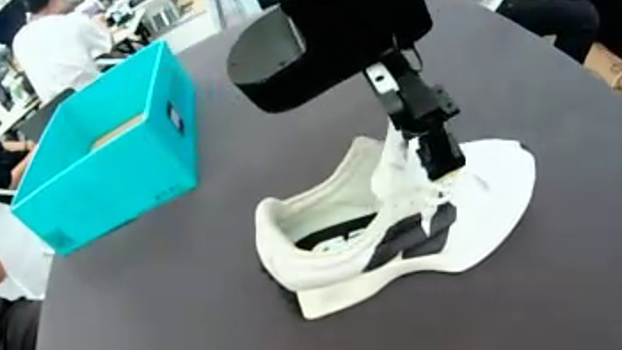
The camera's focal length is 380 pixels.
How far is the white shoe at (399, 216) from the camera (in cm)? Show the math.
Real size ~ 12.2 cm
Edges: (375, 141), (416, 270)
Apparent size = sqrt((416 - 375)**2 + (270 - 141)**2) = 135 px
Depth = focal length * real size / apparent size = 380 * 12.2 / 135 = 34.3 cm
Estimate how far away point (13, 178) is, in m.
1.613
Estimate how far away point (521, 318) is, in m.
0.283
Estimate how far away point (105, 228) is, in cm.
56.9
